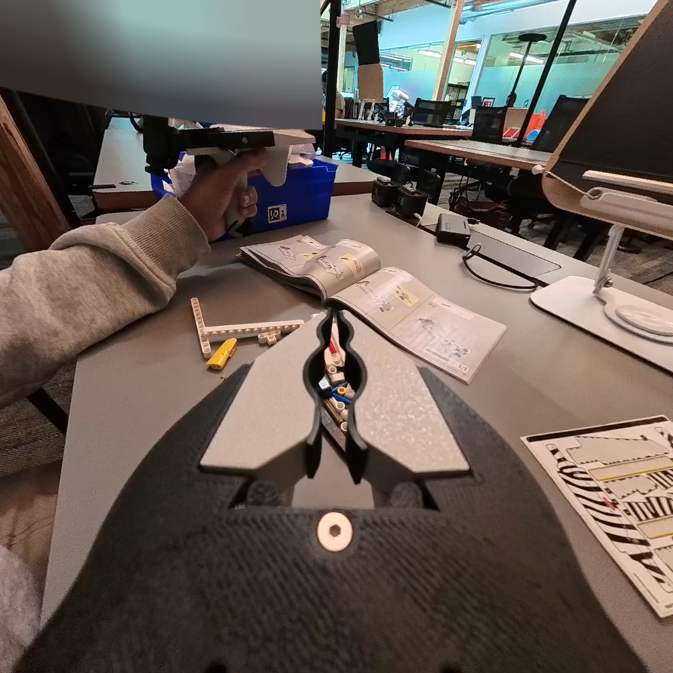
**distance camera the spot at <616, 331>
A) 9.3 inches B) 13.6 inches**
B

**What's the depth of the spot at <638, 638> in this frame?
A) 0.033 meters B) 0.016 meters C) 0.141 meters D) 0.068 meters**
C

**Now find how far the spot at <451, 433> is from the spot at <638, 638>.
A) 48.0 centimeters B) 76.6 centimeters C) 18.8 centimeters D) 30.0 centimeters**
C

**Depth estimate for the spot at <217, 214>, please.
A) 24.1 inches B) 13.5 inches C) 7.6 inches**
B

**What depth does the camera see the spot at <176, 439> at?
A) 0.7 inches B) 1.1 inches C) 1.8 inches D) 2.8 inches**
D

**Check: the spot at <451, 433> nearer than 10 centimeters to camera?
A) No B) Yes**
B

